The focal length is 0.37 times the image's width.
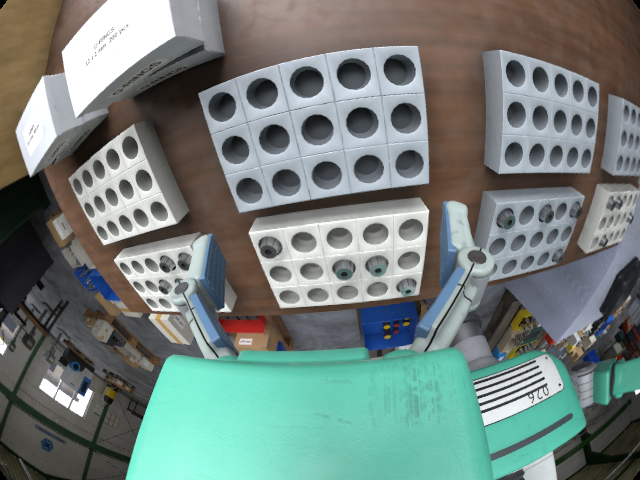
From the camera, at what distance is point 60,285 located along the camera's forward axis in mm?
2093

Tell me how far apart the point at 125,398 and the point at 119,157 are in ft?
52.03

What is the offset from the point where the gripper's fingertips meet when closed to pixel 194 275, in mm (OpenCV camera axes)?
(-60, 19, -29)

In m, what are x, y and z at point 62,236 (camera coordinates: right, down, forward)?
(-1.930, -0.026, 1.022)

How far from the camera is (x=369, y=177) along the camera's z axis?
278 millimetres

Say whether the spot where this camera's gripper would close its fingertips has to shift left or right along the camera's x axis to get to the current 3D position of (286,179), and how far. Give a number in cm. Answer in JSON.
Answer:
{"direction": "left", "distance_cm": 4.5}

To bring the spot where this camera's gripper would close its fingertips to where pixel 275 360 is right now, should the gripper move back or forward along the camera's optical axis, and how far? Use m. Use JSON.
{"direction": "back", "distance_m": 0.078}

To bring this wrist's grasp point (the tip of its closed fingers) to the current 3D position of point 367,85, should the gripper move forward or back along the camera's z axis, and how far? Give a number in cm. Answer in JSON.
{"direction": "forward", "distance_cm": 7.4}

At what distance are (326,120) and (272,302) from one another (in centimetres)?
34.8

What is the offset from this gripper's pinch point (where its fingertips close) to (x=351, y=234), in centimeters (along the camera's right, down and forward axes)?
(4.0, -0.4, 19.4)

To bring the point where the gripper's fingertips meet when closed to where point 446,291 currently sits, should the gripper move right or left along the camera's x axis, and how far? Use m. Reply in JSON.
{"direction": "right", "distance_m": 0.038}

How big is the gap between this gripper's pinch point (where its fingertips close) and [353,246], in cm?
19.5

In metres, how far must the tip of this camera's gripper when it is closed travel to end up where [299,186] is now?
0.17

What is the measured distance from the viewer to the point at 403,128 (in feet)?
0.81

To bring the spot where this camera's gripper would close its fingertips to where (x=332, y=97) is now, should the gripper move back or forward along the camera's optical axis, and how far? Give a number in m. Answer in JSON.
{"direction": "forward", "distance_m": 0.083}

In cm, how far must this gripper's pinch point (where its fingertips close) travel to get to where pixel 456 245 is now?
6.8

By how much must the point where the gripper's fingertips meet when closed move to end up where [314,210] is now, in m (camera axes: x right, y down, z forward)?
(-0.010, -0.038, 0.203)

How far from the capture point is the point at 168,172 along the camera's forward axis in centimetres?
29.4

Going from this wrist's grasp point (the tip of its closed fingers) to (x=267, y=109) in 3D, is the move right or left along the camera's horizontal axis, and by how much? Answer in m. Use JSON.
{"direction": "left", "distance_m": 0.058}

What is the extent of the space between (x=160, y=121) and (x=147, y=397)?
10844 mm
